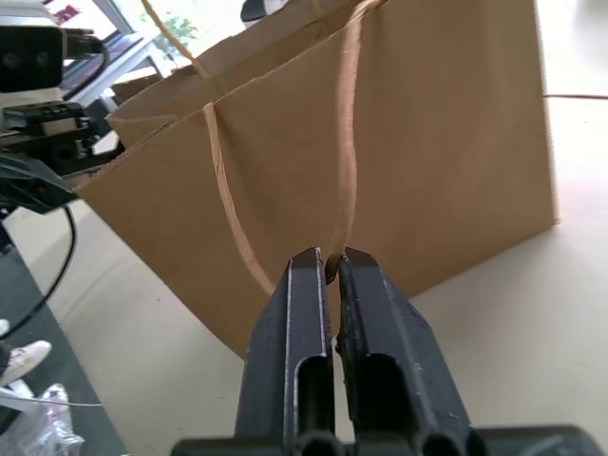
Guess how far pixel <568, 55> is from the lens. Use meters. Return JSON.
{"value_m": 0.30}

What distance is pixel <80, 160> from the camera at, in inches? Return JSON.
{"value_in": 9}

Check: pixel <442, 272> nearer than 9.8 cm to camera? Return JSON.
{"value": false}

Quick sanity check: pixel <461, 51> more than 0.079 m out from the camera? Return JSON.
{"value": true}

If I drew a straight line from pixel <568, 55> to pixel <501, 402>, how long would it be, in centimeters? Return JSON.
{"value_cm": 29}

